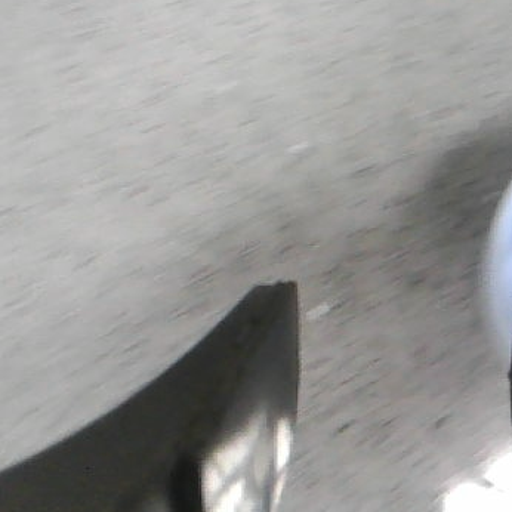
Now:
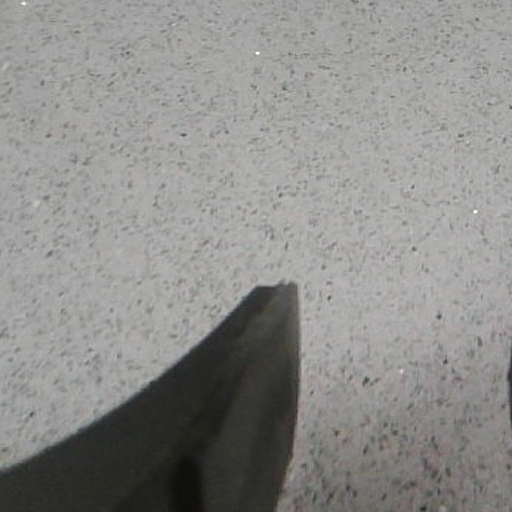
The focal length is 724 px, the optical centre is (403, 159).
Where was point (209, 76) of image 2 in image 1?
out of view
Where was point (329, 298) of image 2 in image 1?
out of view
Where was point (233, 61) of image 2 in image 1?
out of view
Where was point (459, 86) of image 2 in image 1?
hidden
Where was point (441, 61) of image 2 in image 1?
hidden
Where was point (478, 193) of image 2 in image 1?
out of view
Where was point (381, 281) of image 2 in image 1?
out of view
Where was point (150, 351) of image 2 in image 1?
out of view
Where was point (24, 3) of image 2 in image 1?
out of view
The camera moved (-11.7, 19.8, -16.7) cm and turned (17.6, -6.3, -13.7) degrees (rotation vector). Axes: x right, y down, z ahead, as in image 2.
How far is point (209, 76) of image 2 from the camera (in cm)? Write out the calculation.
Match in image 1: out of view, so can't triangulate
Depth ≈ 37.8 cm
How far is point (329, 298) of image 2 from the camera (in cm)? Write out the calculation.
Match in image 1: out of view, so can't triangulate
Depth ≈ 31.4 cm
